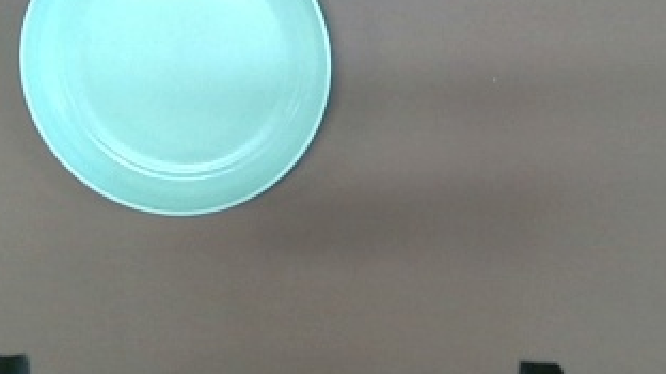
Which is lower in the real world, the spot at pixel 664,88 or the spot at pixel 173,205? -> the spot at pixel 664,88
